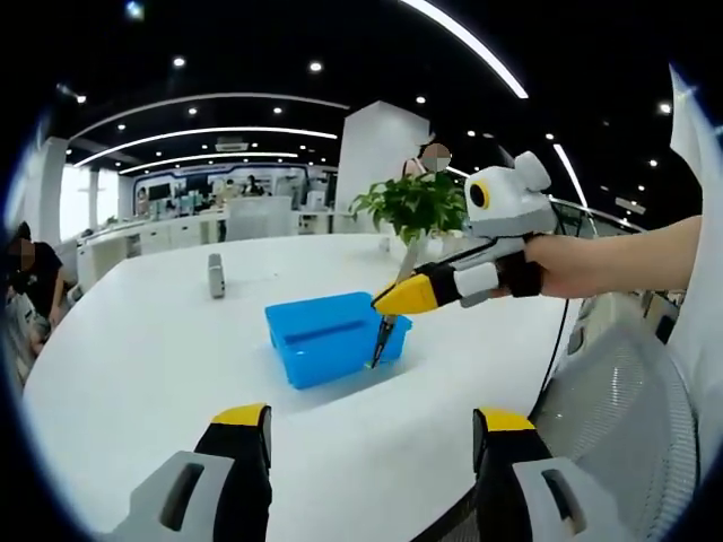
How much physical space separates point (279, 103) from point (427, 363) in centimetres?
438.1

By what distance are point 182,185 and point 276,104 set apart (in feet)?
8.679

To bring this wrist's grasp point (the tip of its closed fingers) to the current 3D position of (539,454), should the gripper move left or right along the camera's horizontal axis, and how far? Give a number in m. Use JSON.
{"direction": "right", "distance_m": 0.054}

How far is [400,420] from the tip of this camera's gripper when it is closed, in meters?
0.131

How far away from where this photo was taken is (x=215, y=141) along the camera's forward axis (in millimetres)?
3369

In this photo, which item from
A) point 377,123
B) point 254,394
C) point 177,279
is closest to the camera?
point 254,394

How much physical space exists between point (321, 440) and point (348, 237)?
107.2 cm

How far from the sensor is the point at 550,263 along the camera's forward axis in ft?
0.543

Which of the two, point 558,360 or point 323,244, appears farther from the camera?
point 323,244

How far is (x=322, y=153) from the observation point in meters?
4.333

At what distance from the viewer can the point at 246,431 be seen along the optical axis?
7.3 centimetres

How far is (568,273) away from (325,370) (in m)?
0.269

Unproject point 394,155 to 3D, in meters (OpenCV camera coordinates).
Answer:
(0.292, -1.930, 2.908)

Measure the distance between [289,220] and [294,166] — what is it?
3.541 meters

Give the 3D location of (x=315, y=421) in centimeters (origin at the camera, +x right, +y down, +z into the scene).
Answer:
(-5.8, 12.8, 20.9)

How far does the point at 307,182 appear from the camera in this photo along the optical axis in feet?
14.510

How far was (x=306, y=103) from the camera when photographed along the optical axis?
9.584 feet

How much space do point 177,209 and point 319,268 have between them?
515.1 cm

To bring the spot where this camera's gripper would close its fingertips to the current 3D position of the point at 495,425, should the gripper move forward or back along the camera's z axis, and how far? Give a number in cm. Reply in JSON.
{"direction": "back", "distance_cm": 3.5}

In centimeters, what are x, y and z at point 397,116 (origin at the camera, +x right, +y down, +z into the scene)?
(33.1, -252.1, 269.6)

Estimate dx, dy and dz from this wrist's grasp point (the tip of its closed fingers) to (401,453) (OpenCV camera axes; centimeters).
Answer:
(2.2, 8.9, 6.8)

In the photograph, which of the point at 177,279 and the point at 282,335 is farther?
the point at 177,279

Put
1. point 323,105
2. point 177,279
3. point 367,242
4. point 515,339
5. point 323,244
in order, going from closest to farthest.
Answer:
point 515,339
point 177,279
point 323,244
point 367,242
point 323,105

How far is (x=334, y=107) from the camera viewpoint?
10.270 feet

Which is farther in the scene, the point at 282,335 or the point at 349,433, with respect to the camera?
the point at 282,335

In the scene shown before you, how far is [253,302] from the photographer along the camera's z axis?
43.1 cm

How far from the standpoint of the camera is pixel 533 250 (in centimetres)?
16.5
